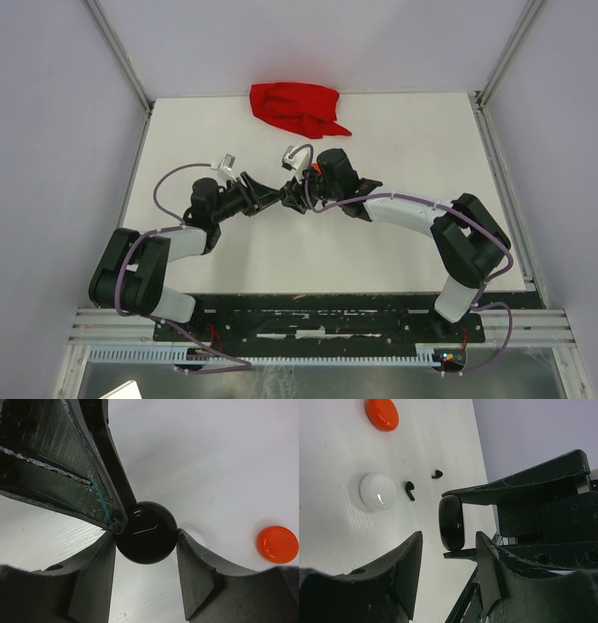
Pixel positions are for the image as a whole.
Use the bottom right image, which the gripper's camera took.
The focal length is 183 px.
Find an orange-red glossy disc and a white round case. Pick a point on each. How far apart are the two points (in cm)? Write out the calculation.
Orange-red glossy disc: at (381, 414), depth ≈ 23.7 cm
White round case: at (378, 491), depth ≈ 21.6 cm
Difference in the image plane ≈ 10.4 cm
Depth difference = 23.7 − 21.6 = 2.1 cm
Straight-line distance = √(difference in the image plane² + depth difference²) = √(10.4² + 2.1²) = 10.6 cm
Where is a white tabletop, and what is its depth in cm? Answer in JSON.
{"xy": [336, 539], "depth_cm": 18.4}
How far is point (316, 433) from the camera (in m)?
0.179
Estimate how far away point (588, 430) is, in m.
0.621
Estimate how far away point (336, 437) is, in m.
0.196
